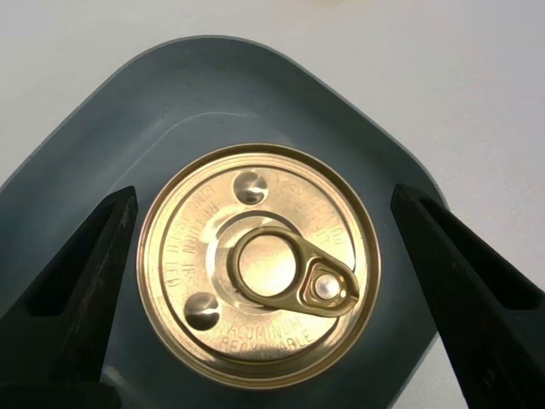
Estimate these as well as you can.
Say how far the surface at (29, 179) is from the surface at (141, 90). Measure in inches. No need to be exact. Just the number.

2

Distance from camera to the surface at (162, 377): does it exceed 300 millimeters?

nope

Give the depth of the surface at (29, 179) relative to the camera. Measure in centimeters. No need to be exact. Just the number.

13

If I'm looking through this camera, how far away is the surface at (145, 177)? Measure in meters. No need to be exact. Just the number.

0.15

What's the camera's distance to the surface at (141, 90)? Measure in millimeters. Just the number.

140

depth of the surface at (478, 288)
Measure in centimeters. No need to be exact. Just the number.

8

